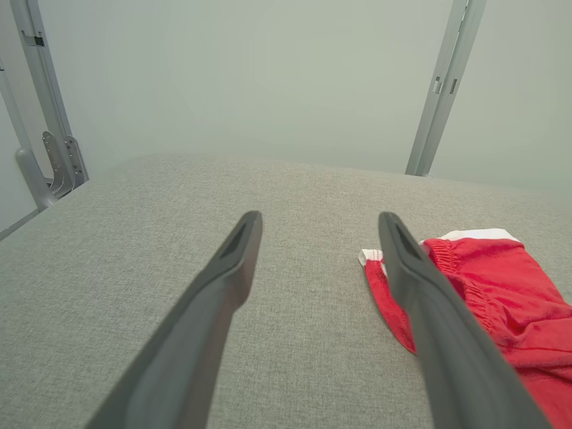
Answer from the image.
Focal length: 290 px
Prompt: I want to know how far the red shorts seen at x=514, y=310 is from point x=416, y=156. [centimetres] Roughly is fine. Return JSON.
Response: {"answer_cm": 53}

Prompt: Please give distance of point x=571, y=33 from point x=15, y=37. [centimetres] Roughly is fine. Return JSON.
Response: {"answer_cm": 114}

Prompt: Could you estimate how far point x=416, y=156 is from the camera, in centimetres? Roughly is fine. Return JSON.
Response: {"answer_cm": 66}

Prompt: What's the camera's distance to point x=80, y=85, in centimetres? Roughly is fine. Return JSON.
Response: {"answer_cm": 69}

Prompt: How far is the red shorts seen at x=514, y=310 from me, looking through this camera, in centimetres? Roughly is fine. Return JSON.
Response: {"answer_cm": 19}

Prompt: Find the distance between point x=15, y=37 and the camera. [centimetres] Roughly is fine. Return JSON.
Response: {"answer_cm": 62}

